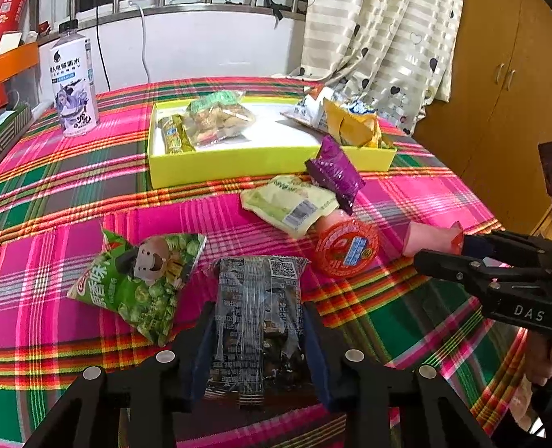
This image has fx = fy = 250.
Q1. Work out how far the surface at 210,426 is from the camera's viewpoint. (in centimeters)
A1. 9.1

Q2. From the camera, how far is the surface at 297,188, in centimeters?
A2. 19.4

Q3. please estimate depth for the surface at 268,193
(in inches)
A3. 7.6

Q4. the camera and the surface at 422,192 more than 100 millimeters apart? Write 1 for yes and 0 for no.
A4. 1

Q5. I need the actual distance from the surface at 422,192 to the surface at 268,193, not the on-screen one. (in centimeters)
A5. 22.2

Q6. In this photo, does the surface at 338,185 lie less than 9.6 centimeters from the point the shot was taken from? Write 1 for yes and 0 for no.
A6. 0

